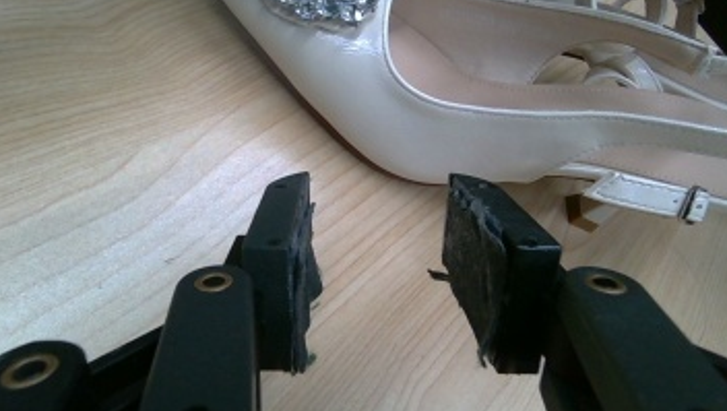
Could you estimate how far the point at x=500, y=267 is from the camera?
(A) 5.2 centimetres
(B) 8.0 centimetres
Answer: B
Hey, which is nearer the camera, the point at x=203, y=191 or the point at x=38, y=335?
(A) the point at x=38, y=335
(B) the point at x=203, y=191
Answer: A
Is the separation between the point at x=11, y=331 and the camera under 20 centimetres?
(A) Yes
(B) No
Answer: A
What's the depth of the point at x=222, y=232 in this frame?
(A) 30.4 centimetres
(B) 14.1 centimetres
(C) 65.5 centimetres
Answer: B
What's the depth of the point at x=678, y=203 in this frame?
(A) 14.4 centimetres
(B) 7.3 centimetres
Answer: A
What is the depth value of the point at x=401, y=191?
(A) 77.9 centimetres
(B) 48.1 centimetres
(C) 18.3 centimetres
(D) 29.7 centimetres
Answer: C
